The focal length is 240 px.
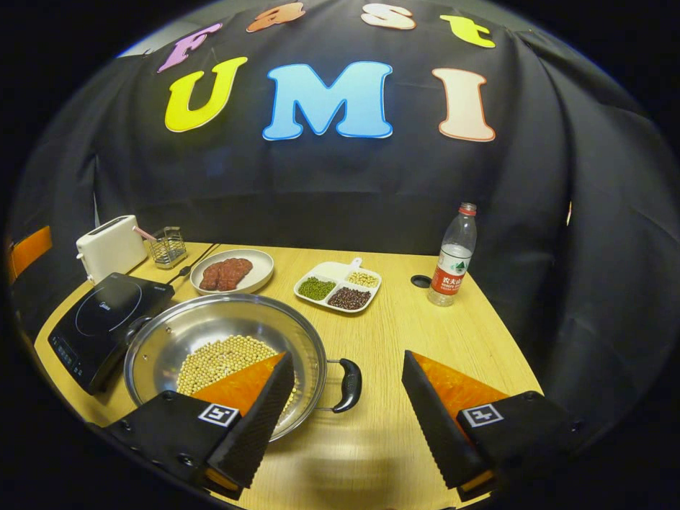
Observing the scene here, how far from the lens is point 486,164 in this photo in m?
0.535

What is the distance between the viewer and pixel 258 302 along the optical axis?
0.336 m

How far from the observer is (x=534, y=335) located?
629 mm

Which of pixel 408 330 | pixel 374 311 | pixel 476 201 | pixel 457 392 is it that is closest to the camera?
pixel 457 392

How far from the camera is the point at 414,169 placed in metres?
0.586

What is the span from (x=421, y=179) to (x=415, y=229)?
0.173 m

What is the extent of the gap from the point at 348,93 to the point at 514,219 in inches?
26.39

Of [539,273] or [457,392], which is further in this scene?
[539,273]

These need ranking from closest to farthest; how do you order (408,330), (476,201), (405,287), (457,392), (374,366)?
(457,392) < (374,366) < (408,330) < (405,287) < (476,201)

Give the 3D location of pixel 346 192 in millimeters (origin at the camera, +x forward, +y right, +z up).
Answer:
(644, 16, 203)

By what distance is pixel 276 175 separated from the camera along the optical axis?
2.082 feet

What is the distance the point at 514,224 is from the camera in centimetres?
59.7

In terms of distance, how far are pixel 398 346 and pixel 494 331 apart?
20.3 cm

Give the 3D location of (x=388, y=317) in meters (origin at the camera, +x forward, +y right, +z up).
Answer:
(0.423, 0.093, -0.136)

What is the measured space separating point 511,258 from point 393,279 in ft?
1.545

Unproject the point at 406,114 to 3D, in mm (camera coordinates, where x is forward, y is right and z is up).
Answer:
(513, 177, 441)

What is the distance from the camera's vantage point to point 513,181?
53.3cm

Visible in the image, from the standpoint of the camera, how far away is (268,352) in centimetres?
30.2

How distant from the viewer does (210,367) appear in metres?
0.257

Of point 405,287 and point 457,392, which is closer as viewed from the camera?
point 457,392

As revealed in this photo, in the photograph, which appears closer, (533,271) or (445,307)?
(445,307)

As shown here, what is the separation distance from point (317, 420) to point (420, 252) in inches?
23.95

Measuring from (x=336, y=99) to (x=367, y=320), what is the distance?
2.109 feet
